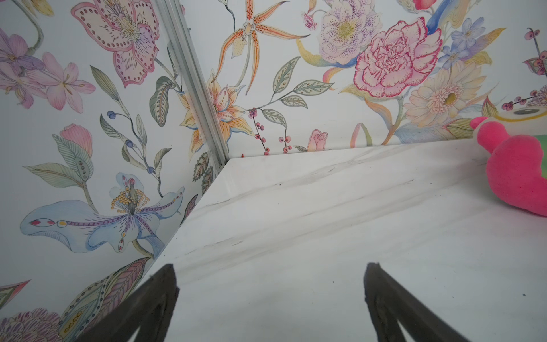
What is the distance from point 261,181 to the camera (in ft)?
1.343

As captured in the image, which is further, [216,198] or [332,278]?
[216,198]

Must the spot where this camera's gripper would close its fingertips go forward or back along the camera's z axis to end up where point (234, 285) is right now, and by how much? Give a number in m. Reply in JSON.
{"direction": "forward", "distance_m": 0.137}

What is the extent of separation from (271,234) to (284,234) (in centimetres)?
2.0

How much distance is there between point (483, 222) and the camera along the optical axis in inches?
9.24

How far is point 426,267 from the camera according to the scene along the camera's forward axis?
20.6 cm

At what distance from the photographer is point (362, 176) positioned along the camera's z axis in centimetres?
35.7

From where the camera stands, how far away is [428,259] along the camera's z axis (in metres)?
0.212

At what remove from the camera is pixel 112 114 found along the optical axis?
0.299 m

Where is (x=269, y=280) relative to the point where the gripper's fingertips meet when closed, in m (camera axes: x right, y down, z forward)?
(-0.002, 0.077, 0.135)

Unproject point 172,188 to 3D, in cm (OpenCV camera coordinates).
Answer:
(-20.9, 4.3, 40.7)

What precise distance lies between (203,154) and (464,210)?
0.517m

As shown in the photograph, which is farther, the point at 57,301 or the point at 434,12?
the point at 434,12

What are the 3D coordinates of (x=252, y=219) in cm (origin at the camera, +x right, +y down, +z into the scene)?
(-3.1, 8.2, 32.2)

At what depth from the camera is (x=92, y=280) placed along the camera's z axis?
10.34 inches

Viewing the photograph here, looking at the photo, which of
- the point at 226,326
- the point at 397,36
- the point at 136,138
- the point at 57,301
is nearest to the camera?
the point at 226,326

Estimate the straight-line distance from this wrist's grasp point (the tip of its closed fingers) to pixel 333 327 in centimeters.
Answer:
13.7

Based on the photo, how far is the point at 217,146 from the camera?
53.3 centimetres

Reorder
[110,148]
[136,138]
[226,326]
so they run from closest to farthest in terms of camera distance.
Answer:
[226,326] → [110,148] → [136,138]

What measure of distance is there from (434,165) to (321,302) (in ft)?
1.008

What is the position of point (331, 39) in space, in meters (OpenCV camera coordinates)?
(0.126, -0.246, 0.397)

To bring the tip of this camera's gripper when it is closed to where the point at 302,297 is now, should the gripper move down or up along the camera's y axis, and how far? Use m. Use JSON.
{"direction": "down", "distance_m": 0.081}

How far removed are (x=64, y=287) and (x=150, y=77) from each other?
1.078 feet

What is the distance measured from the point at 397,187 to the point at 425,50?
271mm

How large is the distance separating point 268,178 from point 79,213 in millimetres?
297

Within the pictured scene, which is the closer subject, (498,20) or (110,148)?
(110,148)

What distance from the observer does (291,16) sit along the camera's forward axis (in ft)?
1.280
